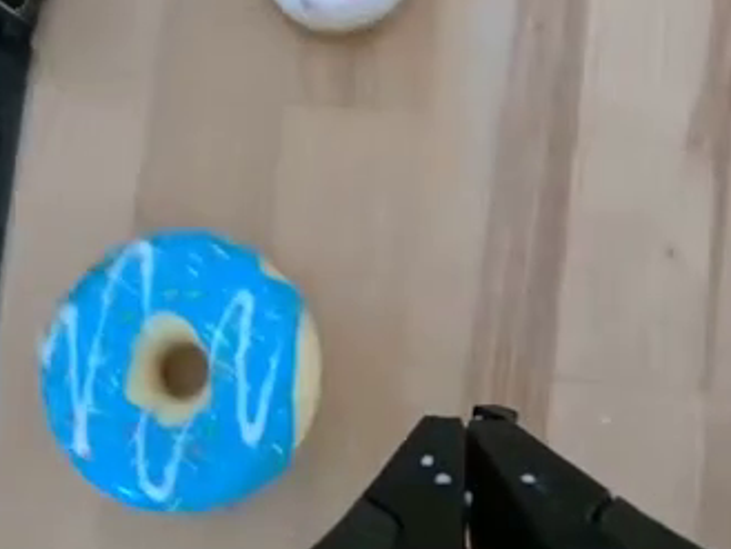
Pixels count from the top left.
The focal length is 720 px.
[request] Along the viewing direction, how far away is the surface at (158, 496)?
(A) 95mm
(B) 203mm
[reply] B
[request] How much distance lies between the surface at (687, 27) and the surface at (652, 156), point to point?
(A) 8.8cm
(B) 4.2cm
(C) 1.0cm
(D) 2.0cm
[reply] B
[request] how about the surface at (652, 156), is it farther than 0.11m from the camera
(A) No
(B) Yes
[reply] B
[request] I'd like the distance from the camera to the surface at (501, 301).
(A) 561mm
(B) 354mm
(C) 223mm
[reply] C
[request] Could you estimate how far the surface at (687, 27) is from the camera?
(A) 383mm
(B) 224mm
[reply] B
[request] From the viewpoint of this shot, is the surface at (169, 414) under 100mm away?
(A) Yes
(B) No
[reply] B
